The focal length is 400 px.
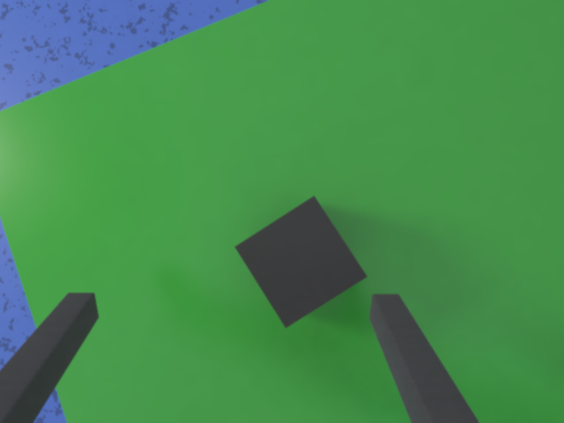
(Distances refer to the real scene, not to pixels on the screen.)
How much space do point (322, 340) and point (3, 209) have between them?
0.168 metres

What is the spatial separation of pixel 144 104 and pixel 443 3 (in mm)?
150

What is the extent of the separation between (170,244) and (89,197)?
1.83 inches

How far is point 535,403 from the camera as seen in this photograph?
0.179 meters

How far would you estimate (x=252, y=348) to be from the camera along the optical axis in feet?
0.600

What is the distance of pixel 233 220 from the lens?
186 mm

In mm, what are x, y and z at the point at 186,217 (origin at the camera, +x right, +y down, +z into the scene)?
(-46, 3, 187)

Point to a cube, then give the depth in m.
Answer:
(300, 262), 0.149 m

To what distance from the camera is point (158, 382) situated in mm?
183

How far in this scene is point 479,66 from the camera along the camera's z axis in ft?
0.614

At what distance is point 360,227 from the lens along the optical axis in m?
0.185

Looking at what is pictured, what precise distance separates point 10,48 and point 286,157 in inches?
5.96

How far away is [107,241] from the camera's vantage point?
0.187m

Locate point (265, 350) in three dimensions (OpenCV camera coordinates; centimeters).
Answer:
(-0.8, 6.4, 18.3)

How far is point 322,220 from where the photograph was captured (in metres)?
0.149
